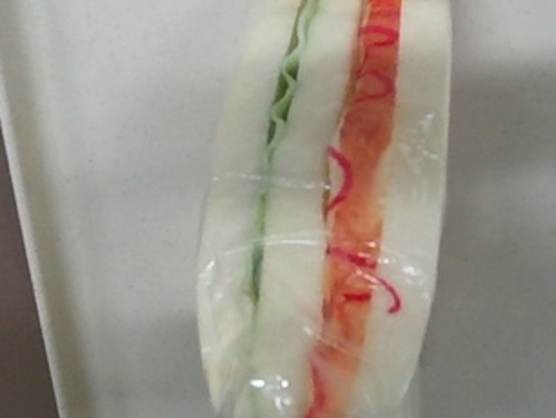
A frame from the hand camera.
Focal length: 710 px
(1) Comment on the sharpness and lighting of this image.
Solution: The image is somewhat soft and grainy, with dim, even light and a few bright glints.
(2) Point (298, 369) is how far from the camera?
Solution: around 12 centimetres
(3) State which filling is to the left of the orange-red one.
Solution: the wavy green filling
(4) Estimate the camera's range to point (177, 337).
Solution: around 24 centimetres
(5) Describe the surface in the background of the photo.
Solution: It is a plain, smooth, pale grey surface with a lighter raised-looking edge along the left side.
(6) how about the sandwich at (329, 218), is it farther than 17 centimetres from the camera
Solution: nope
